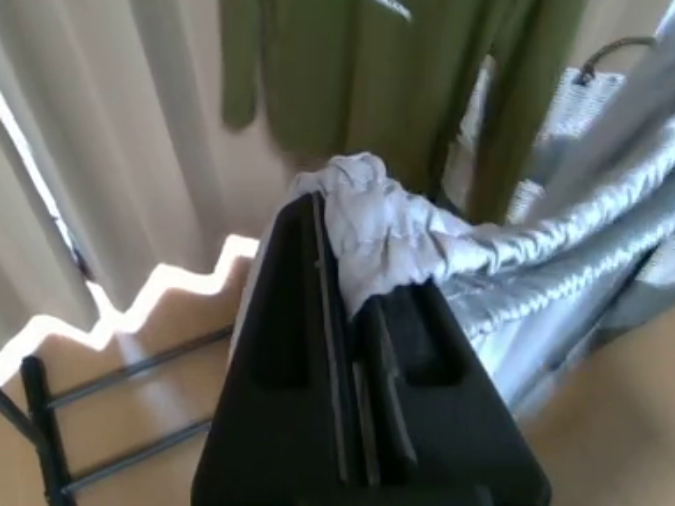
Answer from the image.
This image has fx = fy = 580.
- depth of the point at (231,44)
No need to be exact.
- 73 cm
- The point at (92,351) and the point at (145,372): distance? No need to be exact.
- 12 cm
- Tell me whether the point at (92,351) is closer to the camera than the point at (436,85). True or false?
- false
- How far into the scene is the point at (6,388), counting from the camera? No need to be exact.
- 107 cm
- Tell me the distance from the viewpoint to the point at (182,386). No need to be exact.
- 110 cm
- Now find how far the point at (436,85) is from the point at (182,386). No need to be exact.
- 76 cm
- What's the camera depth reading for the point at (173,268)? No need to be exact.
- 119 cm
